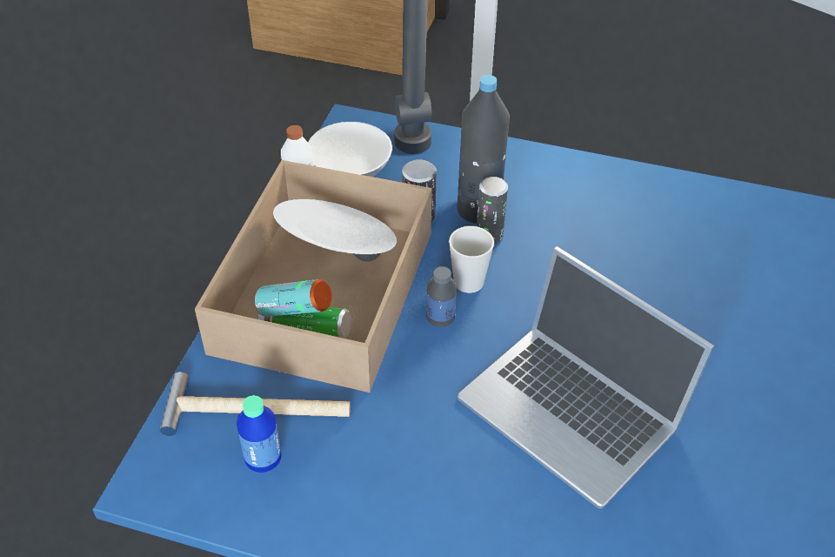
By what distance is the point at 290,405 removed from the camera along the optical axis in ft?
5.172

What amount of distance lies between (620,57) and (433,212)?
5.992ft

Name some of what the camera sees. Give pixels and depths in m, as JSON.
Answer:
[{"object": "bottle", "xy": [258, 435], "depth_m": 1.446}, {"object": "laptop", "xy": [591, 381], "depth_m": 1.630}]

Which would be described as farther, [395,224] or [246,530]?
[395,224]

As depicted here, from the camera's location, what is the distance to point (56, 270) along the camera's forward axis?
2.701 m

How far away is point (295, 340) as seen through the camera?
5.180ft

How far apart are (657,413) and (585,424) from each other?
0.121 metres

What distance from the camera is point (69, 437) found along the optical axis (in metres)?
2.319

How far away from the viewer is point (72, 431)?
2.331m

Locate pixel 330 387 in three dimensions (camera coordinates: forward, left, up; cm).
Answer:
(163.2, 14.7, -18.5)

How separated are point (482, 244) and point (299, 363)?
0.406 meters

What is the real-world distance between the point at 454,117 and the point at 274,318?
1690 mm

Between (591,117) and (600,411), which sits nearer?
(600,411)

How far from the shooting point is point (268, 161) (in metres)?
3.034

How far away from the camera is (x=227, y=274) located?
5.522 ft

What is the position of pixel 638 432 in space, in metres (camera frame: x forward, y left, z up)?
(1.560, -0.359, -0.250)

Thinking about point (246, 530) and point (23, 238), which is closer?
point (246, 530)

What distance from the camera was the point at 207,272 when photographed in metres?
2.699
